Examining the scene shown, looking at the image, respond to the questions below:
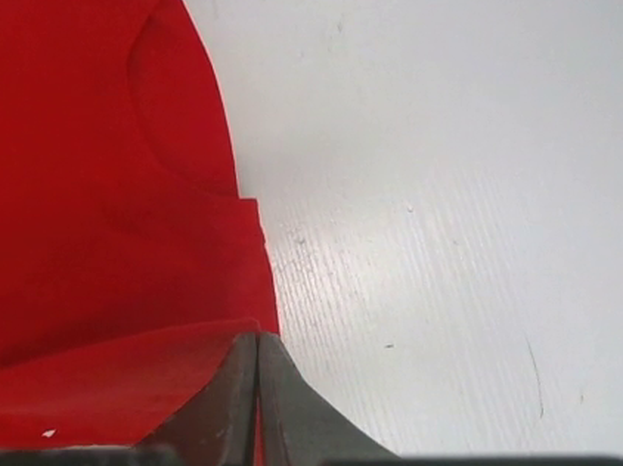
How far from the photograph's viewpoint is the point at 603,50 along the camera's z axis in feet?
1.29

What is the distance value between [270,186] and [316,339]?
9.6 cm

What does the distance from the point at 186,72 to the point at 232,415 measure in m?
0.28

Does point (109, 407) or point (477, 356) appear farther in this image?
point (477, 356)

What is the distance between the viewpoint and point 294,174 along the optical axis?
13.75 inches

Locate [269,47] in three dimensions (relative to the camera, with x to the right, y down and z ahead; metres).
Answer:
(-0.026, -0.110, 0.353)

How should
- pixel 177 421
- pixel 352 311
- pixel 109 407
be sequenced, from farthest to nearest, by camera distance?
pixel 352 311, pixel 109 407, pixel 177 421

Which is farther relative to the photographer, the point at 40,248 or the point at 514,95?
the point at 514,95

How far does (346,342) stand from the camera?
34.7cm

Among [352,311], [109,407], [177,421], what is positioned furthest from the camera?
[352,311]

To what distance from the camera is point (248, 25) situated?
1.155 ft

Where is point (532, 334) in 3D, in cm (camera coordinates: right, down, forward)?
(13.7, 6.4, 36.8)

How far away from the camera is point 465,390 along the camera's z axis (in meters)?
0.36

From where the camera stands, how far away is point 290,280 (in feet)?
1.13

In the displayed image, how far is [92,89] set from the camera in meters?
0.33

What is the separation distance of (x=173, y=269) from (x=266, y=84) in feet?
0.40

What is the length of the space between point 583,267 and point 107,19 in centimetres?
32.6

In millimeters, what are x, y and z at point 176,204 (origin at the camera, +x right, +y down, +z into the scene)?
(-78, -16, 328)

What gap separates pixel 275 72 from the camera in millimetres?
353

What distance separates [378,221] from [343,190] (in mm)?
29

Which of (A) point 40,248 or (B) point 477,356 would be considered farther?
(B) point 477,356

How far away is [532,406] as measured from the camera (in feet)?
1.20

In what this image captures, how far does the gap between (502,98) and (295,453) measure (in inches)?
13.60
